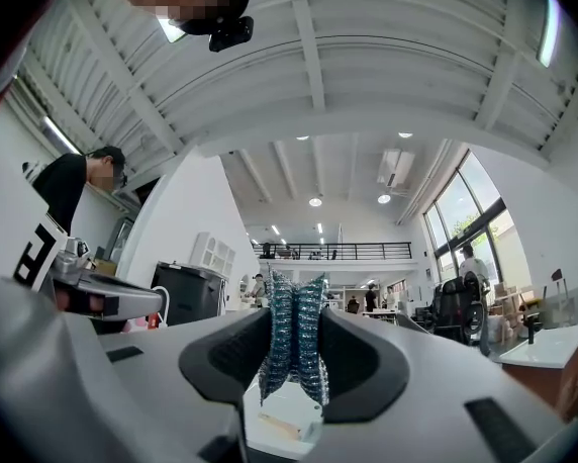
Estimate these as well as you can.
depth of the spot at 327,144 = 12.7 feet
camera range to the spot at 317,243 = 19.7 feet
the spot at 300,233 depth value = 20.2 feet
range to the spot at 383,228 = 17.4 feet
the spot at 305,276 distance to camera = 19.0 feet
depth at the spot at 398,190 = 14.6 feet
